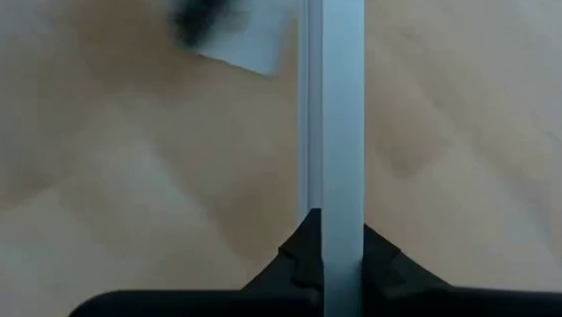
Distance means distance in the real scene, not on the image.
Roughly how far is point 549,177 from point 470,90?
0.223 ft

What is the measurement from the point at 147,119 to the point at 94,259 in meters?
0.071

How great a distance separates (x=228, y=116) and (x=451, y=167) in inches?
4.87

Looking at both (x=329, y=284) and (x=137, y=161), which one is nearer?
(x=329, y=284)

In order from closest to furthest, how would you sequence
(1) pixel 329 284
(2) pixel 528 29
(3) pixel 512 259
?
(1) pixel 329 284 → (3) pixel 512 259 → (2) pixel 528 29

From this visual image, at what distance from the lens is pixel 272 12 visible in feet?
0.588

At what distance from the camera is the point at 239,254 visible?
15.9cm

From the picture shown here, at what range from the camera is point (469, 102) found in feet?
0.597

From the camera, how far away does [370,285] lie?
6.4cm

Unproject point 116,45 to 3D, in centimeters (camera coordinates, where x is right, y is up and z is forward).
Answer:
(-8.4, 5.7, 17.0)

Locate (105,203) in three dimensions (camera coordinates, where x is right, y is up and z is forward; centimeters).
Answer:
(-8.4, -2.2, 15.8)

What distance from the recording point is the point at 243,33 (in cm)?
17.7

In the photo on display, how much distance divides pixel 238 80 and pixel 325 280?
5.13 inches

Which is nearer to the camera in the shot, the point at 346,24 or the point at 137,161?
the point at 346,24

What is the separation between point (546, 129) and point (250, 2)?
0.185 meters

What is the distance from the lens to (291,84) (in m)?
0.175

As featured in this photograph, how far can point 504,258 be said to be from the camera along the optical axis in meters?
0.170

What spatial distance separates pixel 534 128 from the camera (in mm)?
183

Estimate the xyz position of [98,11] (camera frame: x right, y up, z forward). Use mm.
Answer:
(-93, 75, 172)

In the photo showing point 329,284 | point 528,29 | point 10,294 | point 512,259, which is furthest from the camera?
point 528,29

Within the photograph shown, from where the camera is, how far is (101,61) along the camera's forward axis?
0.553 feet
